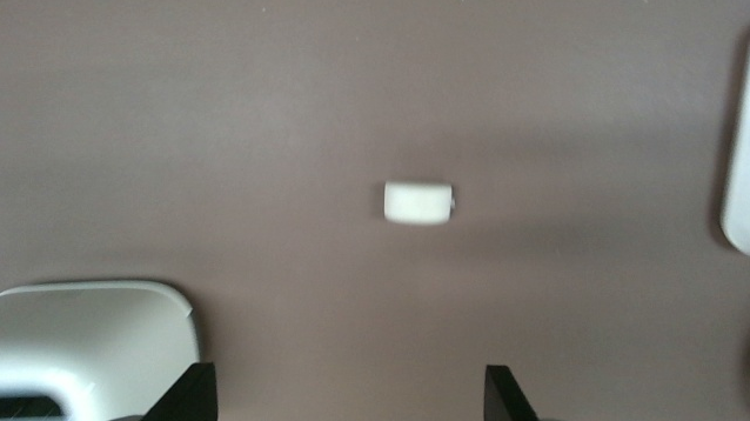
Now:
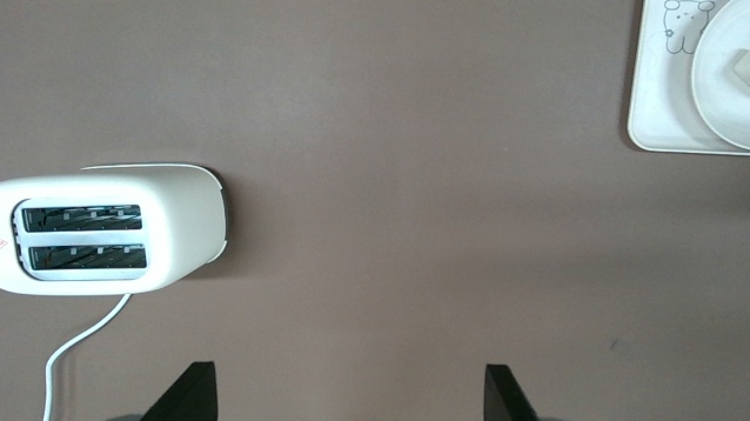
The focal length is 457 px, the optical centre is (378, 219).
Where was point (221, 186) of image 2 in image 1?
[190, 308]
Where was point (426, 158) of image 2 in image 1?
[454, 265]
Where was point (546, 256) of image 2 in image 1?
[610, 382]
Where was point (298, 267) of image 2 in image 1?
[294, 400]
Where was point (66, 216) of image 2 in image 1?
out of view
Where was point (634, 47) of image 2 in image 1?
[733, 116]
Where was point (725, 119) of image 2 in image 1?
out of view
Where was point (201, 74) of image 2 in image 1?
[157, 165]
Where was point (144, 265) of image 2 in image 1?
out of view
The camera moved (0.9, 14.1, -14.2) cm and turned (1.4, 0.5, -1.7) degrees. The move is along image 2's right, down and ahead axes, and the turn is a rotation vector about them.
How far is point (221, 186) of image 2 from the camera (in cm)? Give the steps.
Same point in image 1: (190, 308)
Lens distortion: small
Without the rotation = (190, 308) rotated by (-1.4, -0.5, 1.7) degrees = (182, 314)
Disparity in y = 314 − 186 = 128 px
Pixels from centre = 314 − 219 = 95 px
Depth = (focal length × move down − pixels from centre × move ahead) ÷ disparity = (457 × 14.1 − 95 × (-14.2)) ÷ 128 = (6443.7 − (-1349)) ÷ 128 = 7792.7 ÷ 128 = 60.9 cm
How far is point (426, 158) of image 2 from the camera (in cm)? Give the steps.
Same point in image 1: (454, 265)
Lens distortion: small
Without the rotation = (454, 265) rotated by (-1.4, -0.5, 1.7) degrees = (449, 278)
Disparity in y = 278 − 158 = 120 px
Pixels from centre = 278 − 219 = 59 px
Depth = (focal length × move down − pixels from centre × move ahead) ÷ disparity = (457 × 14.1 − 59 × (-14.2)) ÷ 120 = (6443.7 − (-837.8)) ÷ 120 = 7281.5 ÷ 120 = 60.7 cm
